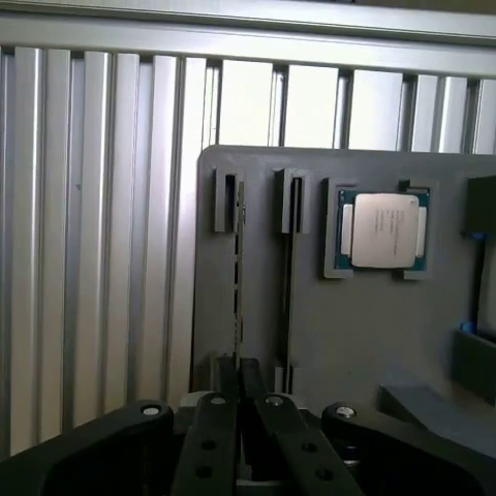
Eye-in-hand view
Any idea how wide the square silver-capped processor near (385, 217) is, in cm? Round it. roughly 4 cm
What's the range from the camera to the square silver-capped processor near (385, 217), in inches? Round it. roughly 9 in
